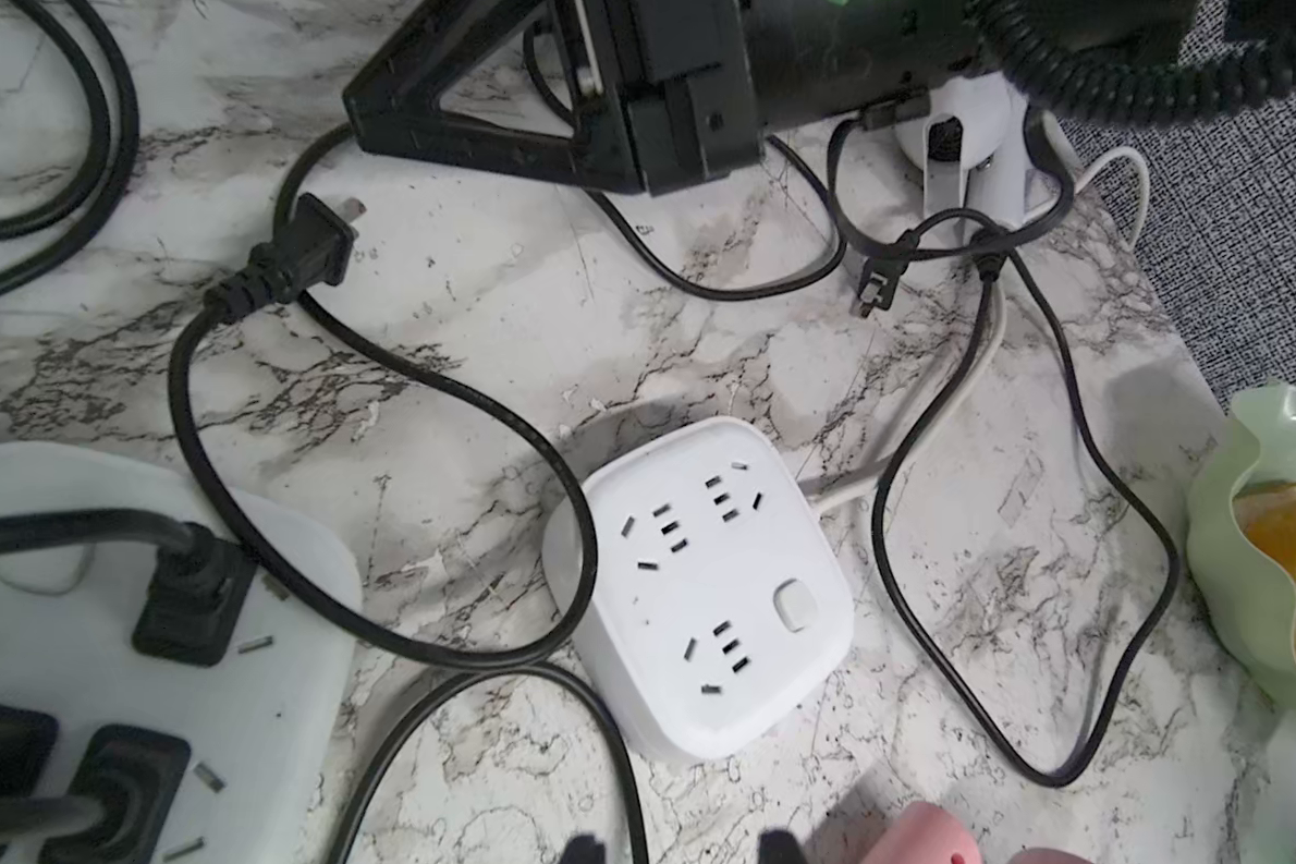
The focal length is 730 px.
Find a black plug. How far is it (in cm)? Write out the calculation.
Pixel: (302, 259)
Opposite edges: (243, 317), (340, 217)
Size in the image = sqrt((340 - 243)**2 + (317 - 217)**2) = 139 px
Actual size ~ 4.0 cm
Distance from the camera = focal length * actual size / size in the image = 730 * 4.0 / 139 = 21.0 cm
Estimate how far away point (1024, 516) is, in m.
0.382
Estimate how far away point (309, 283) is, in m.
0.228
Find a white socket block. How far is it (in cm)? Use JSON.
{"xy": [716, 627], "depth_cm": 23.7}
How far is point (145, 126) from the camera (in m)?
0.229
